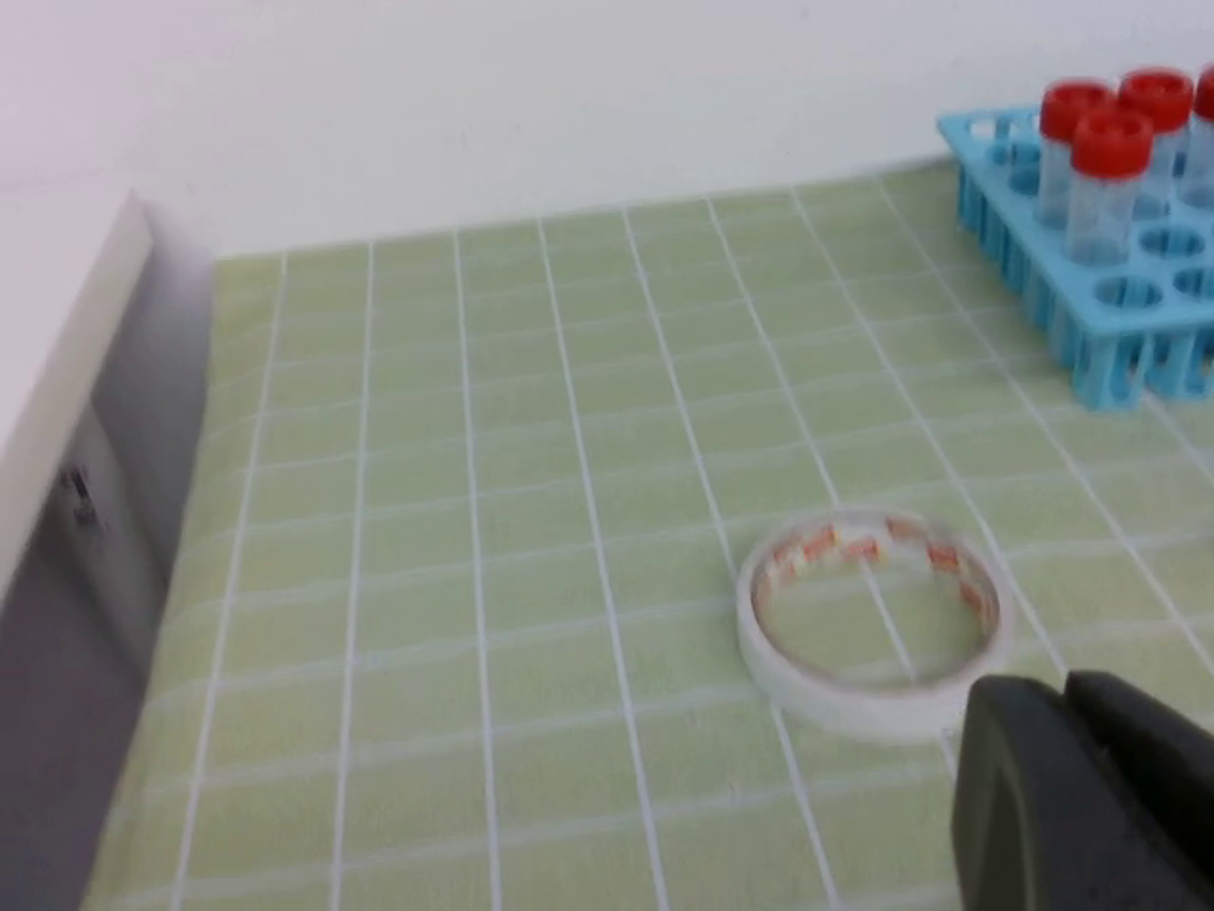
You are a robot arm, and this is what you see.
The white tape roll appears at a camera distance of 46 cm.
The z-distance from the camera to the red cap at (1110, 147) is 48 cm.
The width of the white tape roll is 10 cm.
